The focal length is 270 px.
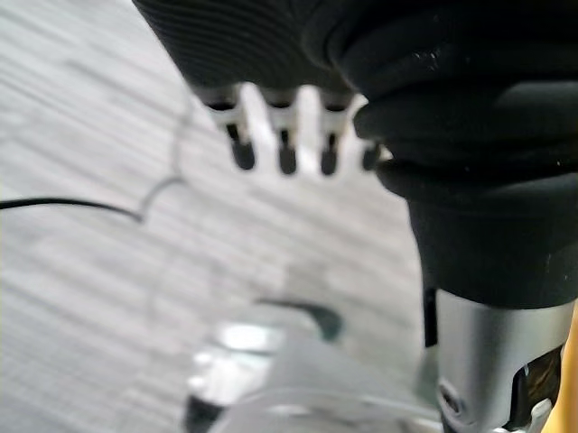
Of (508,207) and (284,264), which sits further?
(284,264)

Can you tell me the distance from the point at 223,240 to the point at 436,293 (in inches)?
20.75

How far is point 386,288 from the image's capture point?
1.917 ft

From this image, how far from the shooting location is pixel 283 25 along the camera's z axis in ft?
0.231

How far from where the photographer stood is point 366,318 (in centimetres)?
56.9

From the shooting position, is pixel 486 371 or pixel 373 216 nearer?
pixel 486 371

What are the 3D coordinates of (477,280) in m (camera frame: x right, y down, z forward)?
(0.040, 0.012, 0.061)

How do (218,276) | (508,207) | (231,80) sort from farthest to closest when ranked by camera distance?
(218,276) → (231,80) → (508,207)

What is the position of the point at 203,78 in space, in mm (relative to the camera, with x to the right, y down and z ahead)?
(-32, -50, 94)

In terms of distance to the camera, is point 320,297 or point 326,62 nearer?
point 326,62

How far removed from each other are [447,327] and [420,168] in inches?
1.64

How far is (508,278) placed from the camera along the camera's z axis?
57 millimetres

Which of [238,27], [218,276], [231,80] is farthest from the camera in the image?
[218,276]

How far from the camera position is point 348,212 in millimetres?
599

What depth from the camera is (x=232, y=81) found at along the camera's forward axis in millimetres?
98

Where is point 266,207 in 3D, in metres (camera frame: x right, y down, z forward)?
(-0.064, -0.038, 0.580)

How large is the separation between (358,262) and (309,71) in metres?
0.528

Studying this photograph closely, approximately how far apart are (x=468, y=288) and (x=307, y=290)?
516 mm

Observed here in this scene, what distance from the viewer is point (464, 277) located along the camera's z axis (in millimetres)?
63

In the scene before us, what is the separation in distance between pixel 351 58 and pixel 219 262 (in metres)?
0.537

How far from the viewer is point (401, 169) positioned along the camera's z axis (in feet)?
0.218

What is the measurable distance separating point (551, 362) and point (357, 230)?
0.538 metres

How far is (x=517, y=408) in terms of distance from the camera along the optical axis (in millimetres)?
66
